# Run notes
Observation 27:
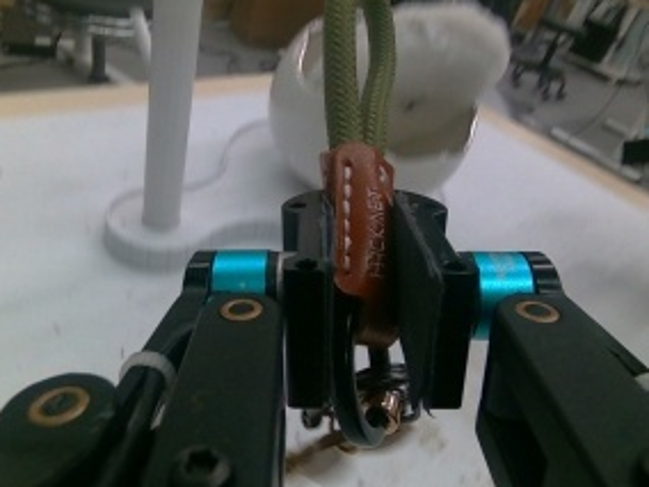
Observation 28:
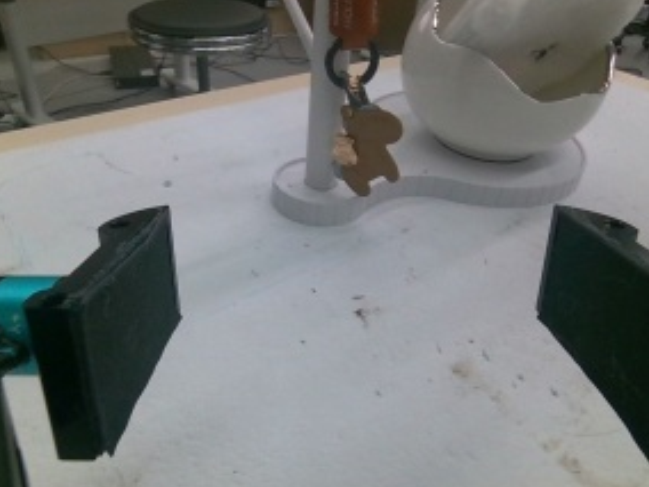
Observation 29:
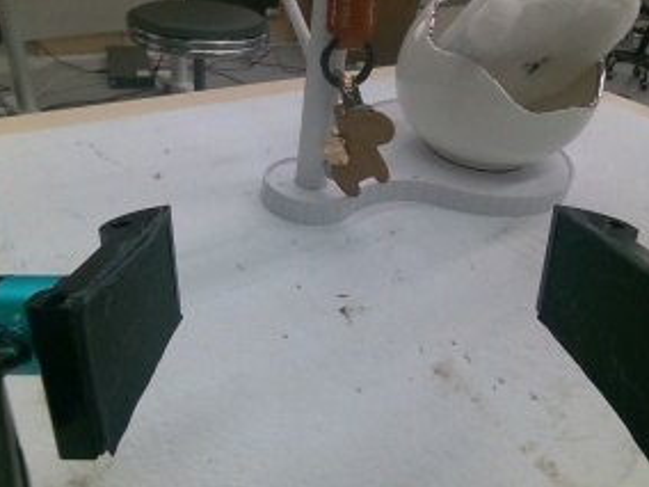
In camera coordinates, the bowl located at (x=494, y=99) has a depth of 29.5 centimetres.
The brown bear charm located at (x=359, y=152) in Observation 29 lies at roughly 27.7 centimetres from the camera.
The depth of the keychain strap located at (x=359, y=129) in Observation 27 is 12.5 centimetres.
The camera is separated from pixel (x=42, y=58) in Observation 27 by 183.7 centimetres.
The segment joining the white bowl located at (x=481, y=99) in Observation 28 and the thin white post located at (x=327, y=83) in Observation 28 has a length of 10.0 centimetres.
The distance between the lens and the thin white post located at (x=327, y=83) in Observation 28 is 26.4 centimetres.
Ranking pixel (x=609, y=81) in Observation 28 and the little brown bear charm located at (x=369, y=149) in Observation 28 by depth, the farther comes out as pixel (x=609, y=81) in Observation 28.
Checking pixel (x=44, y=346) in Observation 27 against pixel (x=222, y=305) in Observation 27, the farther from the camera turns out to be pixel (x=44, y=346) in Observation 27.
